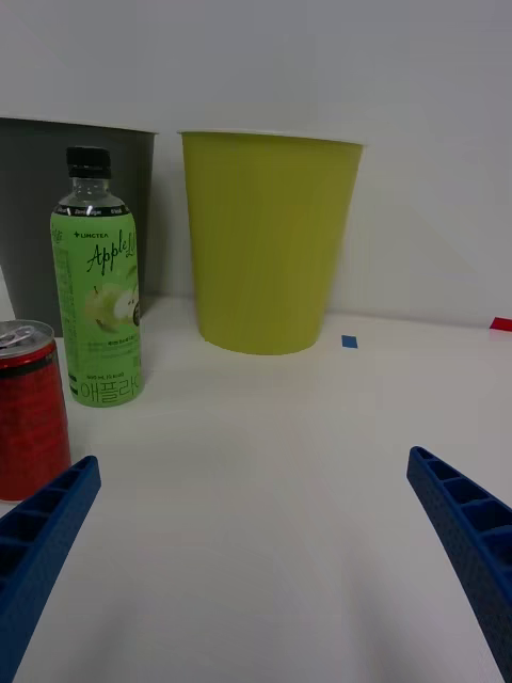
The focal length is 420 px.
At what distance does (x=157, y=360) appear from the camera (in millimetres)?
456

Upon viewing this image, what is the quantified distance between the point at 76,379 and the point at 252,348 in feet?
0.649

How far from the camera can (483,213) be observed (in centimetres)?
56.1

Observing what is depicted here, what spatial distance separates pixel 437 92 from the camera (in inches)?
19.83

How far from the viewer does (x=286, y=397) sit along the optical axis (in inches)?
15.95

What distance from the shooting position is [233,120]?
1.763ft

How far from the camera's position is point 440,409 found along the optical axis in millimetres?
406

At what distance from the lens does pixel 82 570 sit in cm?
22.5

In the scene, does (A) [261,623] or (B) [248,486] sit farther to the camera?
(B) [248,486]

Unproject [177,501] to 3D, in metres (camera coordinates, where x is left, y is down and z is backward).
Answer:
(0.051, 0.105, -0.275)

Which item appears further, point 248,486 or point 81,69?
point 81,69

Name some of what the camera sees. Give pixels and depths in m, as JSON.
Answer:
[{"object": "gray bin", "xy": [31, 213], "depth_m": 0.418}, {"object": "light green bin", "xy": [269, 240], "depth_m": 0.423}, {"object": "small red can", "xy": [29, 411], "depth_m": 0.237}, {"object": "bright green bottle", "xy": [98, 296], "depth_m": 0.321}]

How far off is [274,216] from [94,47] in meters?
0.349

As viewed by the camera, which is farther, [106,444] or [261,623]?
[106,444]

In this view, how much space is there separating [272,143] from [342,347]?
0.255m

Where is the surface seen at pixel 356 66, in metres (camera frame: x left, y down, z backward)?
(-0.123, -0.333, -0.500)

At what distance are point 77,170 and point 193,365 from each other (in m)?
0.222

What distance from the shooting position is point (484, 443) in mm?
360
